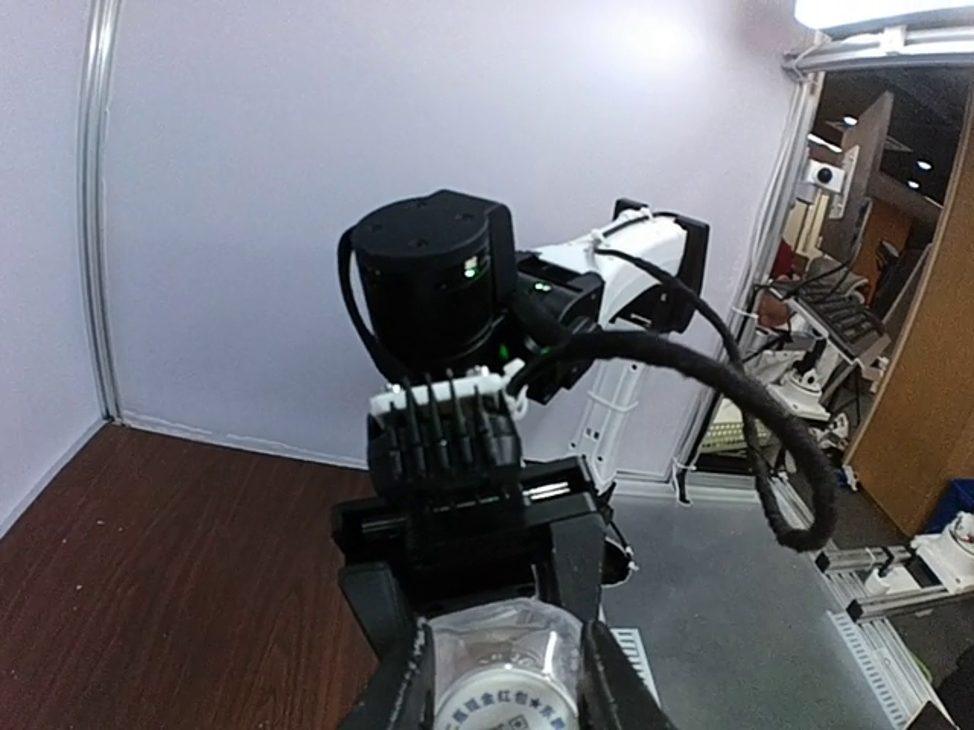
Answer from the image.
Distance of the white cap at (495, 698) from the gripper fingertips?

I estimate 2.0 centimetres.

